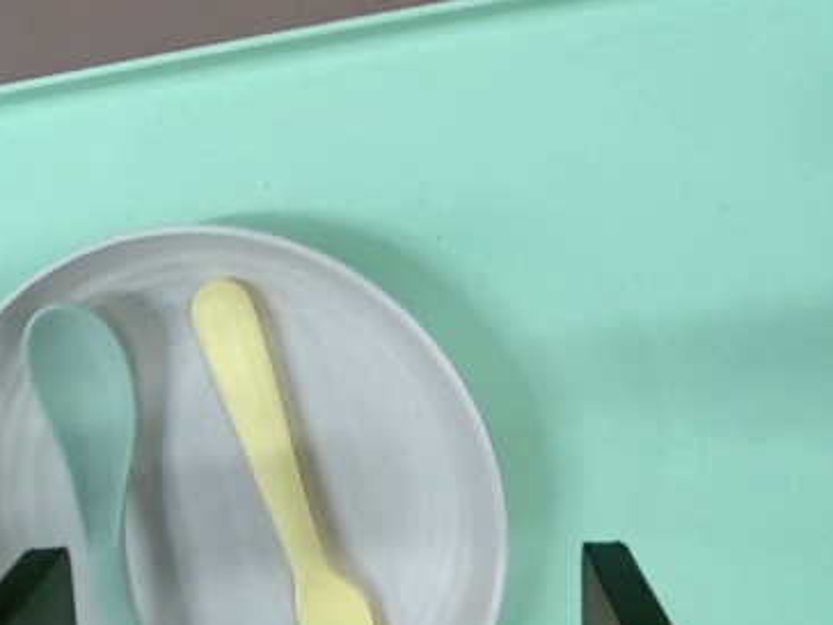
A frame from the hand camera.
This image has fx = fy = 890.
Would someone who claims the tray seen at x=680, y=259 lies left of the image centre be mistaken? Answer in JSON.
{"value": "yes"}

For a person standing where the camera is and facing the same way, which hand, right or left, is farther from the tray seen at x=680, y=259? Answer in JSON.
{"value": "left"}

